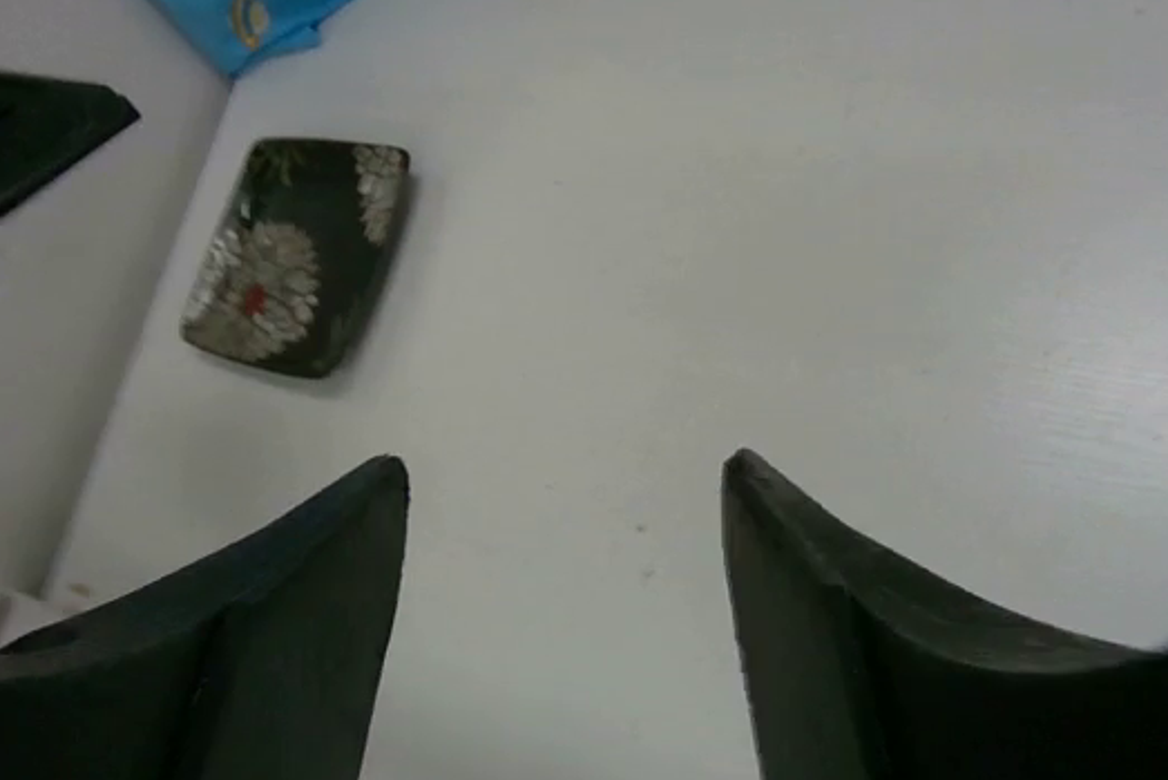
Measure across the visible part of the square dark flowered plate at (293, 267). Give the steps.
Actual size ≈ 19.1 cm
Opposite edges: (256, 366), (341, 142)
Apparent size = √((341 − 256)² + (366 − 142)²) = 240 px
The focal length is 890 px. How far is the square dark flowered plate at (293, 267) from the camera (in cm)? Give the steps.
Depth = focal length × actual size / apparent size = 890 × 19.1 / 240 = 70.8 cm
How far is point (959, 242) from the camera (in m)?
0.488
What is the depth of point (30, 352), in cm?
74.0
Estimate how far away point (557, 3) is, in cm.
67.8
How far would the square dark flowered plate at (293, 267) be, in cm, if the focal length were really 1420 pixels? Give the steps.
Depth = focal length × actual size / apparent size = 1420 × 19.1 / 240 = 113.0 cm
